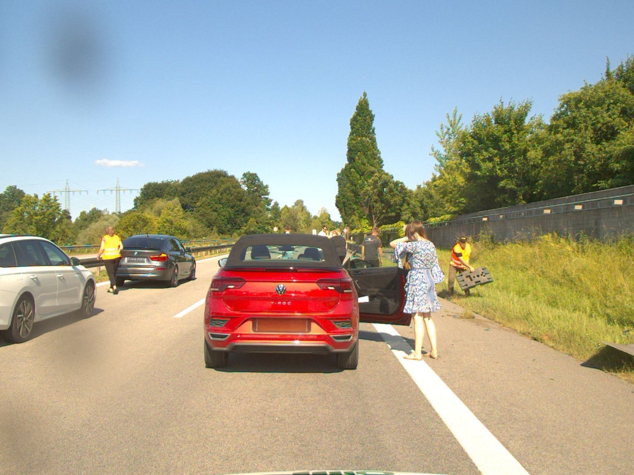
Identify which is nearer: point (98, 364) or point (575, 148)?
point (98, 364)

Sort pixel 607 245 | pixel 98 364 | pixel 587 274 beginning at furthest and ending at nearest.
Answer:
pixel 607 245, pixel 587 274, pixel 98 364

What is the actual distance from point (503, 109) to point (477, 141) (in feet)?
6.13

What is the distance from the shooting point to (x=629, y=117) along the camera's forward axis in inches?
824

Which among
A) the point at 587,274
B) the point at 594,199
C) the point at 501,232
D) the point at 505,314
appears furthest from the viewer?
the point at 501,232

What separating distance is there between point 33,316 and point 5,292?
2.45 feet

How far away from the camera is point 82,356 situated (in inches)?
317

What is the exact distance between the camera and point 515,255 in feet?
73.7

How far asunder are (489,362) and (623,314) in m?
5.50

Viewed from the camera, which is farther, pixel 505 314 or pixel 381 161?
pixel 381 161

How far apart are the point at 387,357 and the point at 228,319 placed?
245cm

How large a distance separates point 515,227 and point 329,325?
21.1 meters

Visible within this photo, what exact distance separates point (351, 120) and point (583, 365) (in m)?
59.1

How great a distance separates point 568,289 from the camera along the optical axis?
15.3 m

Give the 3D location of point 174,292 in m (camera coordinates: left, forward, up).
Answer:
(3.80, 16.98, -1.39)

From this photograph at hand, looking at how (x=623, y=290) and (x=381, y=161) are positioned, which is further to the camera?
(x=381, y=161)

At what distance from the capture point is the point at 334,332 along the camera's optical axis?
6825 mm

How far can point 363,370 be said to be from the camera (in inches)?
281

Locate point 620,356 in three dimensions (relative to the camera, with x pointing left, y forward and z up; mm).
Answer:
(-3788, 8031, -1414)

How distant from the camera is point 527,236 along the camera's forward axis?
24.8m

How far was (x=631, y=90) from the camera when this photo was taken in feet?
74.4

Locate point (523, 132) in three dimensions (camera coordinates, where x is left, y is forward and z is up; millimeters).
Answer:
(-9506, 29569, 4610)

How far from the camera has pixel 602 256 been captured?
55.2 ft
